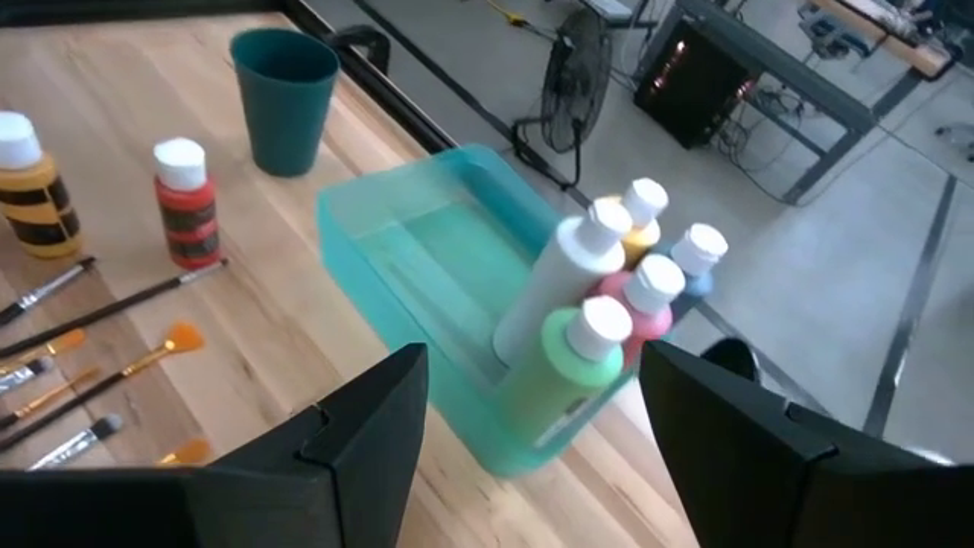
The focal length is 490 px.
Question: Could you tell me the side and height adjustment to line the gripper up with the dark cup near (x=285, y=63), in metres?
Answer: 0.197 metres to the left / 0.078 metres up.

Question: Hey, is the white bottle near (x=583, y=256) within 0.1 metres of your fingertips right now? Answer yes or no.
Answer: No.

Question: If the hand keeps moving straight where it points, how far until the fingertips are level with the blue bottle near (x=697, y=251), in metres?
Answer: 0.205 metres.

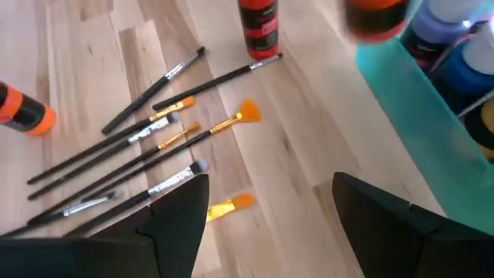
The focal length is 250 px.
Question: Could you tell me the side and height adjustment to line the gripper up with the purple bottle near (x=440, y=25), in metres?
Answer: 0.107 metres to the right / 0.068 metres up.

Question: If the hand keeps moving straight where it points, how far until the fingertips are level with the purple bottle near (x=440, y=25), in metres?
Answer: 0.075 metres.

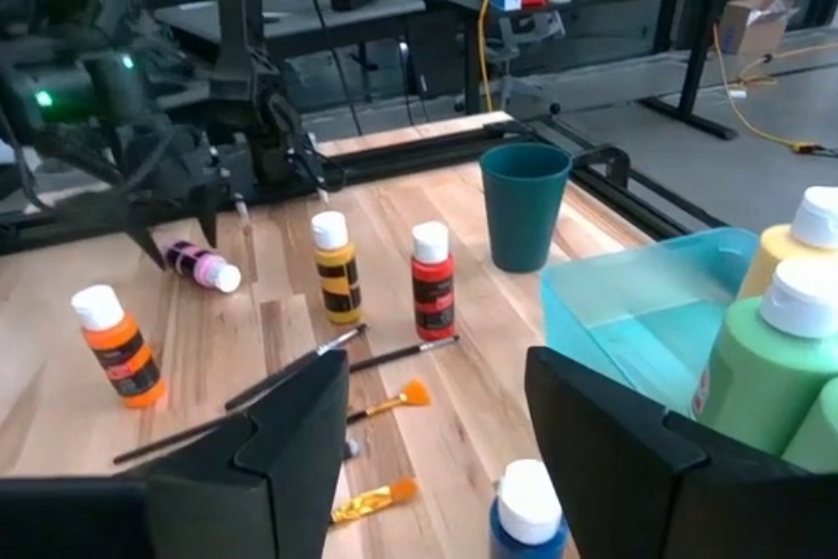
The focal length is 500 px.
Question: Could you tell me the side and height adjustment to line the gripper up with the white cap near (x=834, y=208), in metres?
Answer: 0.202 metres to the right / 0.002 metres up.

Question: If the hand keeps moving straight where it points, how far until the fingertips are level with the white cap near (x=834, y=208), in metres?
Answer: 0.145 metres.

